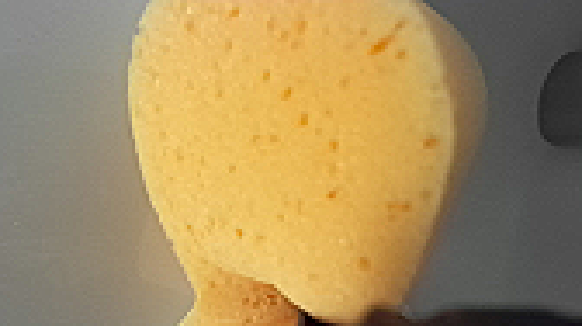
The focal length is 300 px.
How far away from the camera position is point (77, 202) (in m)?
0.147

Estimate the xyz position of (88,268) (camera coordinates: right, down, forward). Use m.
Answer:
(-0.106, 0.056, 0.164)

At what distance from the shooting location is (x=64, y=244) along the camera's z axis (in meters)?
0.153

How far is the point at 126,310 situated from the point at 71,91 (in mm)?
135

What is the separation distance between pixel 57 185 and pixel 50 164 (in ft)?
0.035

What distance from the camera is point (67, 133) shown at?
147 millimetres

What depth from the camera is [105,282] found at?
172 millimetres

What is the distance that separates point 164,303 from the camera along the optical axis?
0.195m

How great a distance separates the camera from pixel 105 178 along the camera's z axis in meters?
0.140

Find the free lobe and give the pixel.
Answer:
[296,157]

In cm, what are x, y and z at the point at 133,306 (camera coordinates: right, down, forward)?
(-9.4, 8.9, 19.0)

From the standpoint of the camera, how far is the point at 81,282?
170mm

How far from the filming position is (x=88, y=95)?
0.465 ft
